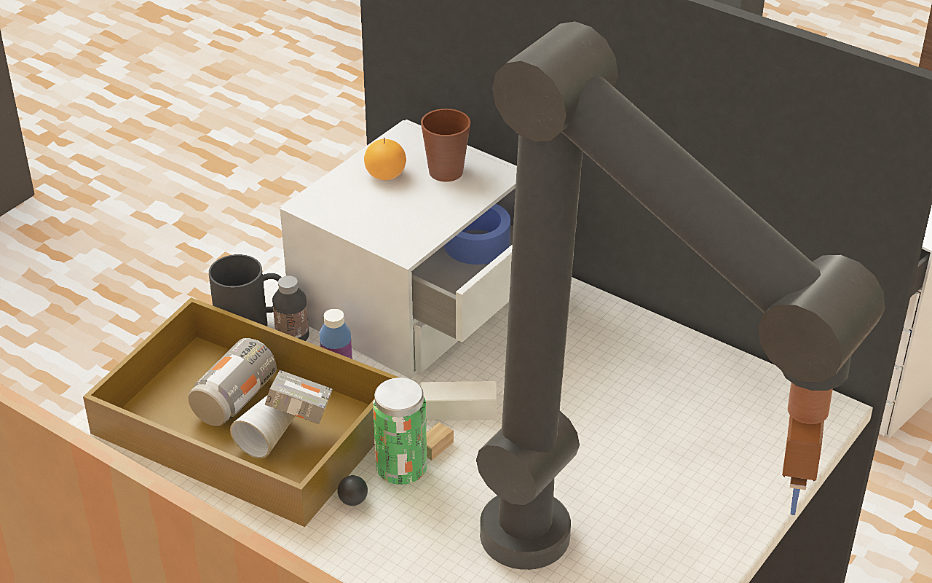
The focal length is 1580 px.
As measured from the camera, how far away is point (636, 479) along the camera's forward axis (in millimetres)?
2277

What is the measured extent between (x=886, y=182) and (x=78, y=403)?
7.243 feet

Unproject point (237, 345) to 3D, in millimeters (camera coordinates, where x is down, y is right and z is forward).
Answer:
(81, -346, 2393)

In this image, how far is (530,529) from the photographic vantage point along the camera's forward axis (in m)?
2.13

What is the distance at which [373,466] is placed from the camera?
2296 mm

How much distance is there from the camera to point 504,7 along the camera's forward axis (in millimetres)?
2427

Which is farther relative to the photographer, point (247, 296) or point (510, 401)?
point (247, 296)

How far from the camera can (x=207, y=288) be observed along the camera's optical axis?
13.402ft

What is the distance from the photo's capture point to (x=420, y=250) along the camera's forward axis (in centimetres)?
234.3

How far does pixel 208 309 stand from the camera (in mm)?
2458

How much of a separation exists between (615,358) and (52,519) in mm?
970

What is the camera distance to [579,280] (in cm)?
263.0

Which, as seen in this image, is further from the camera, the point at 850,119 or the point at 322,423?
the point at 322,423

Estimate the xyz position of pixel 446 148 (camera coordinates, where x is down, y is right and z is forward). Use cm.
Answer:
(-21.9, -3.0, 242.9)

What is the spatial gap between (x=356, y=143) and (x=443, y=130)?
2.14 m

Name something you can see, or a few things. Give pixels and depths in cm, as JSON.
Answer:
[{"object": "bottle", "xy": [290, 309], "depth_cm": 245.5}, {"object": "cup", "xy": [445, 143], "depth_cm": 242.2}]

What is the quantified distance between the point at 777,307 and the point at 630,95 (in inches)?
31.96

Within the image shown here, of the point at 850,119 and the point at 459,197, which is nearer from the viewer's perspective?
the point at 850,119
